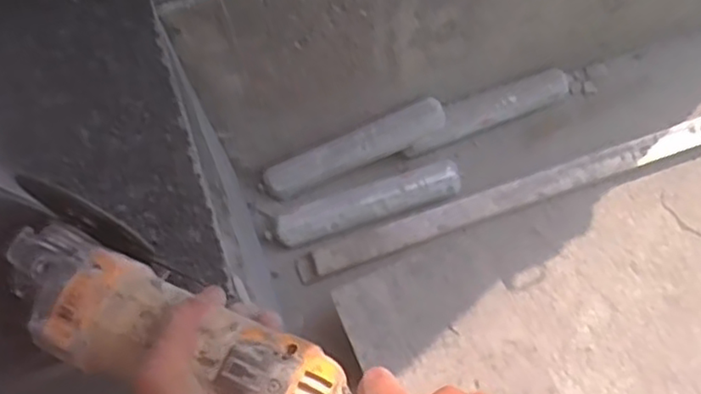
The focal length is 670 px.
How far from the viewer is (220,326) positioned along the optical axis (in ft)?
1.31

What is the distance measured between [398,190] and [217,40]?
0.34m

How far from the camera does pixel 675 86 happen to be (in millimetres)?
1025

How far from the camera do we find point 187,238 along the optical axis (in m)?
0.50

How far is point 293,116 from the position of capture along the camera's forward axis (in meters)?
0.88

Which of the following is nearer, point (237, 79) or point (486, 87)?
point (237, 79)

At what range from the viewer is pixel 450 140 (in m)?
0.98

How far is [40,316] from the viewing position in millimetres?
410

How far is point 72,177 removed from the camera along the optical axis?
526 mm

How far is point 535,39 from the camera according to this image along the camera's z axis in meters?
0.92

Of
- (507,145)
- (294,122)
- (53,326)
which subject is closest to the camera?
(53,326)

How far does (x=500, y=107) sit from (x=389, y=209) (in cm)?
23.6

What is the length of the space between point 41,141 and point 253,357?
29.0 centimetres

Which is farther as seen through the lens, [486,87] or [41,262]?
[486,87]

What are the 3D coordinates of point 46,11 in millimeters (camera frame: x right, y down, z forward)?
(-272, -166, 605)

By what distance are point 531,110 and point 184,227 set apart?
25.26 inches

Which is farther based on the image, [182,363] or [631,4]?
[631,4]

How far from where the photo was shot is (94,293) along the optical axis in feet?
1.33

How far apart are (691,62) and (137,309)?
0.94 m

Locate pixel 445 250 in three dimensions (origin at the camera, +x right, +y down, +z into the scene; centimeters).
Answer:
(11.6, 6.5, 81.0)

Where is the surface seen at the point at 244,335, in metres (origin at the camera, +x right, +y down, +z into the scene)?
(-0.062, 0.081, 0.392)

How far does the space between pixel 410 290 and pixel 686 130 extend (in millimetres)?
494

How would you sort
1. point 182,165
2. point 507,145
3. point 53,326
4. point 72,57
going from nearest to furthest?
point 53,326
point 182,165
point 72,57
point 507,145
